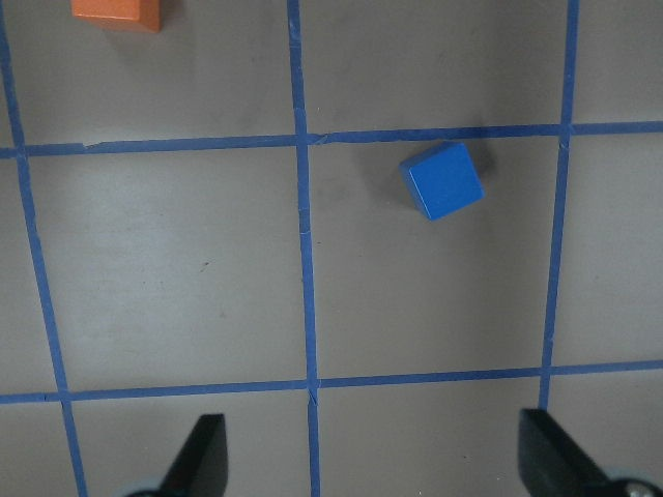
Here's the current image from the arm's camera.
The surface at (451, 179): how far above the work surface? 5.2cm
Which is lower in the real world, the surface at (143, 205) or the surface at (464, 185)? the surface at (143, 205)
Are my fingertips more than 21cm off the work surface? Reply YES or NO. YES
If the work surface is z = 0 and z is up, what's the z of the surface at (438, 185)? 5.2cm
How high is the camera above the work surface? 43.8cm
